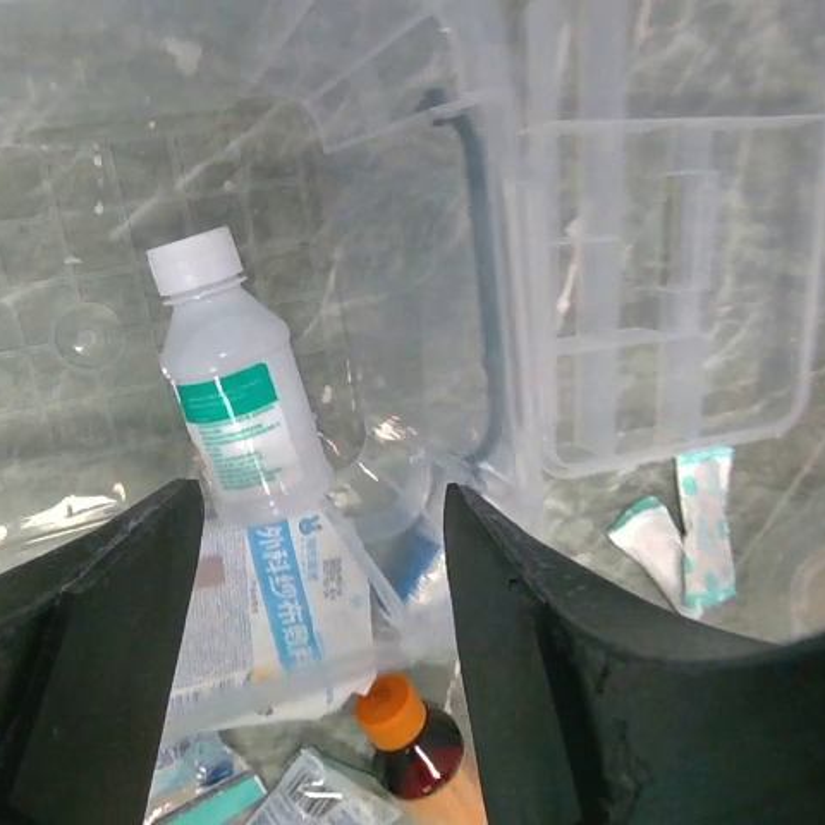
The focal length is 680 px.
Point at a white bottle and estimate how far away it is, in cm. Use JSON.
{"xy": [226, 360], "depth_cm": 21.7}
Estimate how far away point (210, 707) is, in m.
0.27
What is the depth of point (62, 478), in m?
0.25
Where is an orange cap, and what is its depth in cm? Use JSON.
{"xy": [391, 712], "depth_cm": 29.0}
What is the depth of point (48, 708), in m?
0.08
